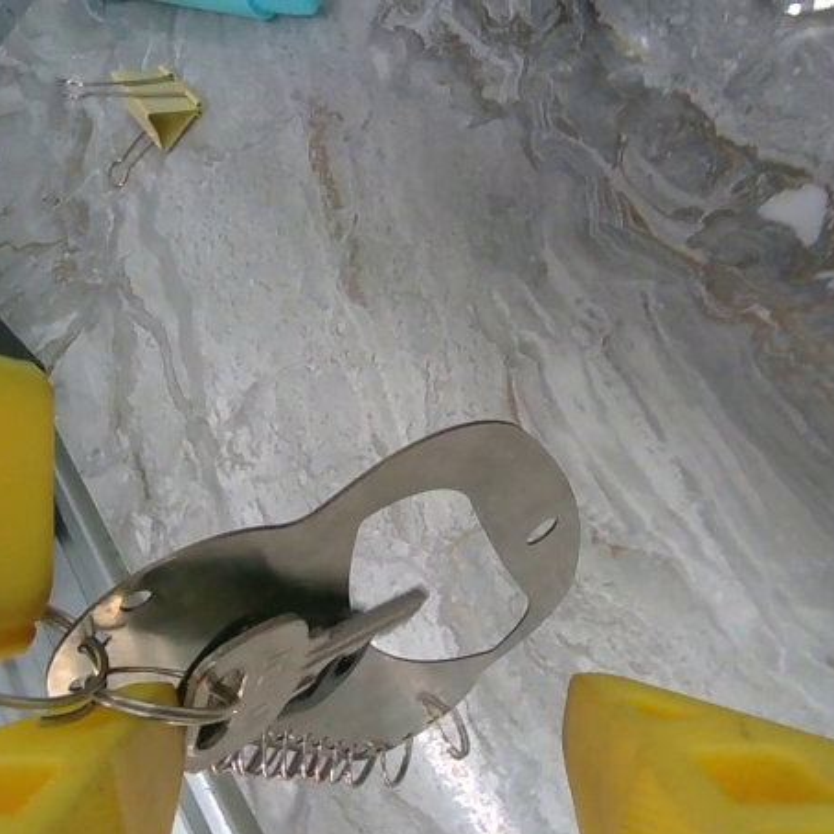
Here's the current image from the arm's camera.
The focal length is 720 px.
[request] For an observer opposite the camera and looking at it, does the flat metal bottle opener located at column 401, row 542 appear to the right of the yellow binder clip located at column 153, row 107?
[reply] No
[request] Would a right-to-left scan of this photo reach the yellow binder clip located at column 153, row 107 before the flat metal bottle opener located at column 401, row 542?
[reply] No
